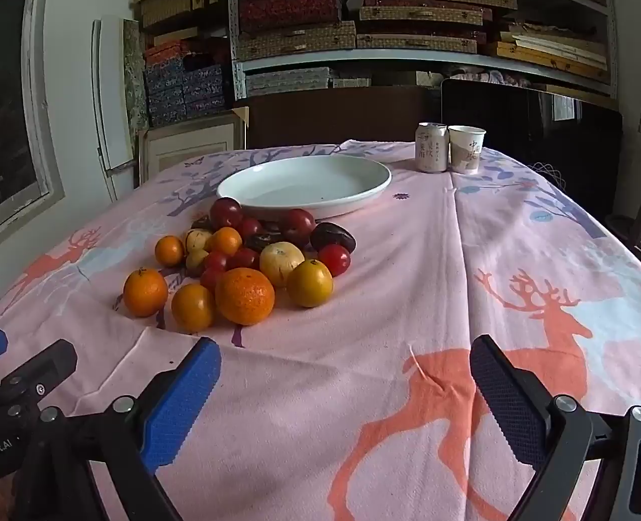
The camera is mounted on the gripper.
sensor-to-point at (129, 155) distance ... 54 in
camera proximity the point at (538, 132) vs the point at (204, 107) ... the point at (538, 132)
spatial distance the point at (204, 107) to the point at (202, 310) ... 60 in
the point at (307, 278) camera distance ... 9 in
viewer distance to the point at (202, 310) ... 9 in
camera-to-point at (357, 278) distance ... 11 in
